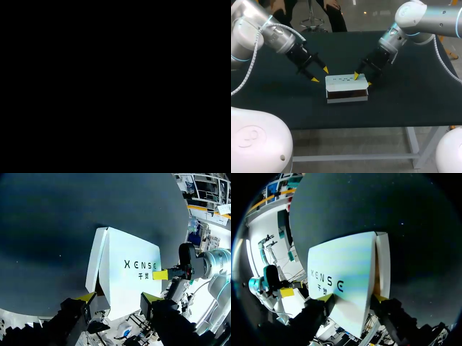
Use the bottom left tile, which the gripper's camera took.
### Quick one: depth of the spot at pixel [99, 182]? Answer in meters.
Its depth is about 0.146 m.

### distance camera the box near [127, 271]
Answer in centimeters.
Roughly 16.9 cm from the viewpoint.

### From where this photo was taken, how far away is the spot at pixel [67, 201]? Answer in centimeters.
It's 13.1 cm away.

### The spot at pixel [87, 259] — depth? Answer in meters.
It's 0.198 m away.

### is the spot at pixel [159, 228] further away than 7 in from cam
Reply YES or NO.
YES

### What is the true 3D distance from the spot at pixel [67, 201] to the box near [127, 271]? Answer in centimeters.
approx 17.5 cm

